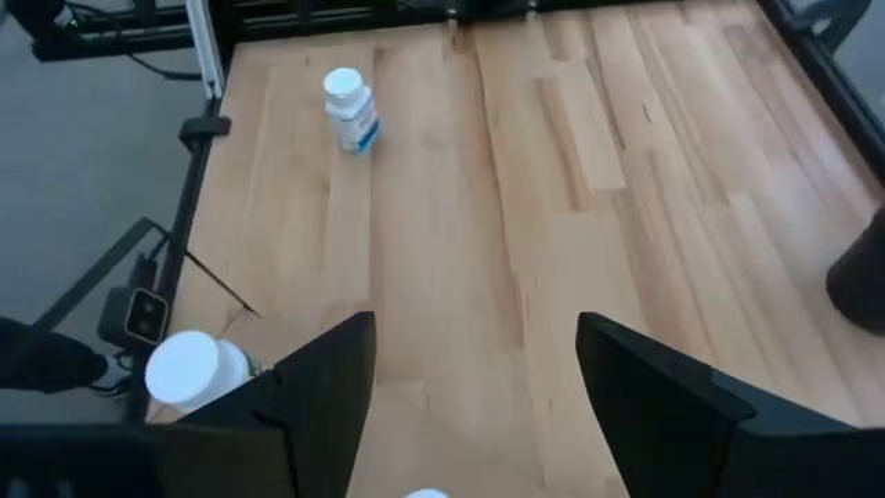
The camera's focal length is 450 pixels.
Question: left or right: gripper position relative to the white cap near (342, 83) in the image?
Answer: right

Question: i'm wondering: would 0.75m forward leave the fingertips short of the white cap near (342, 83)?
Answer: no

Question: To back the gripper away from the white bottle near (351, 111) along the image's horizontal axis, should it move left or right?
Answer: right

